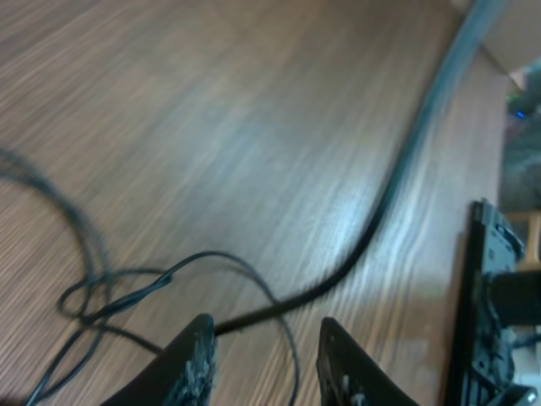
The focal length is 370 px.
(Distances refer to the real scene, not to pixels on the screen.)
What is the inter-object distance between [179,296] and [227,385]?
7.6 centimetres

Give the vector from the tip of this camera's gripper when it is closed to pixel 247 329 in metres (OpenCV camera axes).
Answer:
(-0.018, 0.067, 0.196)

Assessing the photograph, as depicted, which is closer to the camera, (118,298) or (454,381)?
(118,298)

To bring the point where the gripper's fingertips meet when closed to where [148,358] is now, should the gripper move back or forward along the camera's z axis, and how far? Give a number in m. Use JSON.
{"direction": "forward", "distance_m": 0.152}

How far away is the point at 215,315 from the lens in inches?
11.06

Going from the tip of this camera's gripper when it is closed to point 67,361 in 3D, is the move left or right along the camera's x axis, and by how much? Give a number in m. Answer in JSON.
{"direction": "left", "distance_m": 0.124}

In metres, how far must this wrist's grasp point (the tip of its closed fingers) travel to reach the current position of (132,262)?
0.19

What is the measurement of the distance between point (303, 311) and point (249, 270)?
2.55 inches

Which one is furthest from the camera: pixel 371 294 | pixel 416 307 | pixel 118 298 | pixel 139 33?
pixel 416 307

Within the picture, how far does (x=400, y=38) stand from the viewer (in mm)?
554

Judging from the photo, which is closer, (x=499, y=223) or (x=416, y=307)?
(x=416, y=307)

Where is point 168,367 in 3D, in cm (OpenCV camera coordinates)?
(-1.8, 2.9, 6.5)

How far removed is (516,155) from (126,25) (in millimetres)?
2395

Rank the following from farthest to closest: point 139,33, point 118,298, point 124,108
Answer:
point 139,33, point 124,108, point 118,298

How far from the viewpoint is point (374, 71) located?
0.49 m

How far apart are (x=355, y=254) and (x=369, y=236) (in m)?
0.03

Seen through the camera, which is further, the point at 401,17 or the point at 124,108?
the point at 401,17

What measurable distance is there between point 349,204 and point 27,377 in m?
0.31

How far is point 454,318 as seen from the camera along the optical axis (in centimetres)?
44.0

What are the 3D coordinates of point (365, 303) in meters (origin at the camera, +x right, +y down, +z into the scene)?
(0.096, 0.102, 0.368)

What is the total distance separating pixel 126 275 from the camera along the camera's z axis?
0.25 m

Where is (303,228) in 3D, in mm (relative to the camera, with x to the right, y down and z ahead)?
(32, 24, 351)

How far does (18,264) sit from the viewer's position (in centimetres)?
22.2

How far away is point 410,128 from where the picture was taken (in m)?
0.50

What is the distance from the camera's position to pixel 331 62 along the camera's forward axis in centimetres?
44.4

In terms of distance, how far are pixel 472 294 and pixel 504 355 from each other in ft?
0.24

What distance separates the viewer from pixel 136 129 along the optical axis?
0.942ft
